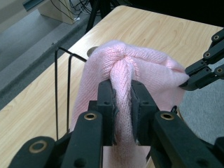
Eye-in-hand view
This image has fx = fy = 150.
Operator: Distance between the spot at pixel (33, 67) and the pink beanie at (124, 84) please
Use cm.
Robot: 137.5 cm
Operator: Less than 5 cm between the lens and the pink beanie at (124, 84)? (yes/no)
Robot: no
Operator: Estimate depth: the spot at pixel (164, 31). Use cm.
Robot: 45.3 cm
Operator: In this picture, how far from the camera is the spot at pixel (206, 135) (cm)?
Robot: 27.2 cm
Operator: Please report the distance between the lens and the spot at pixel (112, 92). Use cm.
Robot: 9.3 cm
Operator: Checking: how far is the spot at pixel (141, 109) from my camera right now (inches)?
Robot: 3.0 in
